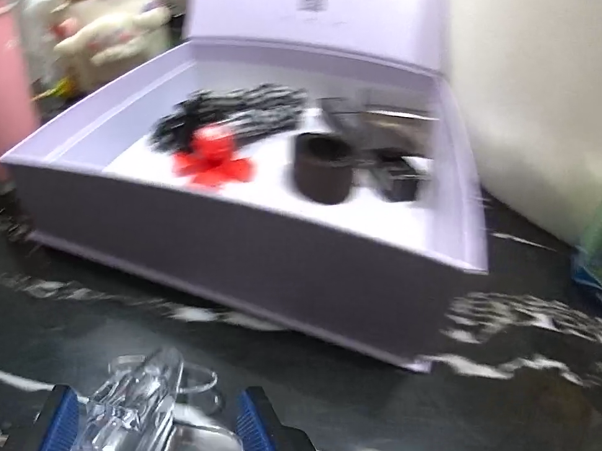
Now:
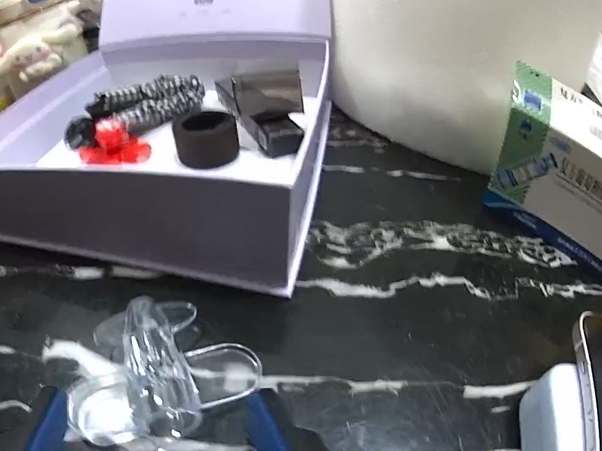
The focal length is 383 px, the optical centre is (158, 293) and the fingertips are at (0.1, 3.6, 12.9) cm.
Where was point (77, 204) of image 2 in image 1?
[184, 230]
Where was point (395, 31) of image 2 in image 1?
[510, 82]
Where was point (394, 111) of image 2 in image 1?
[500, 166]
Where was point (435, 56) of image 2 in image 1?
[550, 120]
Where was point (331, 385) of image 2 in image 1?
out of view
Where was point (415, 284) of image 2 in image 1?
[525, 365]
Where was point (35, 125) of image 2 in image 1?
[116, 118]
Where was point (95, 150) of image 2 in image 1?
[189, 157]
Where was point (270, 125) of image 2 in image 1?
[394, 165]
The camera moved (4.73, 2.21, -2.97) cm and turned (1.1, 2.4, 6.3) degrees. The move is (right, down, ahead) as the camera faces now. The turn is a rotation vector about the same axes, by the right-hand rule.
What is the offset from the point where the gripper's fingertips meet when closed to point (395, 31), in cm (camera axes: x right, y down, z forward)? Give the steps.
In image 1: (510, 82)
Lens distortion: too large to triangulate
Estimated depth ≈ 17.3 cm
Right of the camera ≈ 15.8 cm
Down from the camera ≈ -17.5 cm
Offset = (right, down, depth) − fingertips = (15.8, -17.5, 17.3) − (0.1, 3.6, 12.9) = (15.7, -21.1, 4.4) cm
Between the fingers? no
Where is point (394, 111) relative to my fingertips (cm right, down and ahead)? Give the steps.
In image 1: (500, 166)
Lens distortion: too large to triangulate
Estimated depth ≈ 20.8 cm
Right of the camera ≈ 16.5 cm
Down from the camera ≈ -12.8 cm
Offset = (right, down, depth) − fingertips = (16.5, -12.8, 20.8) − (0.1, 3.6, 12.9) = (16.4, -16.4, 7.9) cm
Between the fingers? no
